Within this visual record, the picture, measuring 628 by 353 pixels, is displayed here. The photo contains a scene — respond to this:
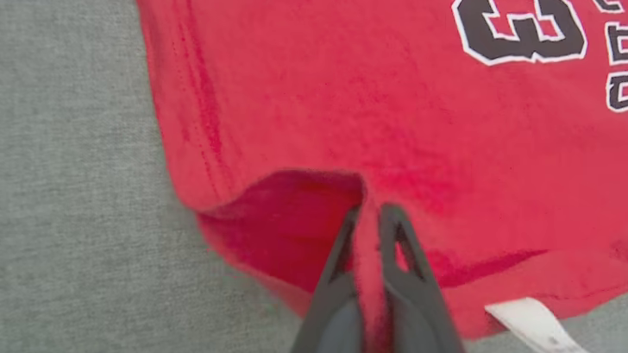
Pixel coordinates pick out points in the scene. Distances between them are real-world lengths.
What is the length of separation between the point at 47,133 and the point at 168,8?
6.4cm

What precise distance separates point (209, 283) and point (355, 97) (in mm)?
96

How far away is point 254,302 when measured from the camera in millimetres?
162

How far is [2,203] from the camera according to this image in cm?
15.8

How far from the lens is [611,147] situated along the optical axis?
205 mm

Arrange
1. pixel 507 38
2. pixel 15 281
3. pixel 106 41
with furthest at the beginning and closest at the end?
1. pixel 507 38
2. pixel 106 41
3. pixel 15 281

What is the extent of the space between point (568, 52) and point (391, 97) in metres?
0.109

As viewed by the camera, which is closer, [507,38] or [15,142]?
[15,142]

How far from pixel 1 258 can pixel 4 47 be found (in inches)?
3.03

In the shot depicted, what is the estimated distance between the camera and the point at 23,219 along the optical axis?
158 mm

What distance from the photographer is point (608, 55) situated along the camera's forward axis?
21.7cm

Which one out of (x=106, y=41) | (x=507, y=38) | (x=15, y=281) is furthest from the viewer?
(x=507, y=38)

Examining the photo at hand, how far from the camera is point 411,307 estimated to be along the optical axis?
0.070 m

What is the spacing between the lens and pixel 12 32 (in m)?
0.173

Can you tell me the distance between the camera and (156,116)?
17.0 cm

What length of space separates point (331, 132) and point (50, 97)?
0.103 metres

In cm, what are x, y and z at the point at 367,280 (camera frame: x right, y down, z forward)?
(1.0, 1.9, 7.7)

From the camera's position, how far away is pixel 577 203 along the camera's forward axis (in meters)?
0.195

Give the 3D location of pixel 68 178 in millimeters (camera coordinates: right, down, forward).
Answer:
(-85, 1, 163)

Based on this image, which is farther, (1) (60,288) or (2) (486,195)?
(2) (486,195)

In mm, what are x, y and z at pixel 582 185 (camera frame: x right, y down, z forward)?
(137, 5, 198)

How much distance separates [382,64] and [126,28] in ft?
0.345

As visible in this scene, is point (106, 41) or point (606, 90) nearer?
point (106, 41)
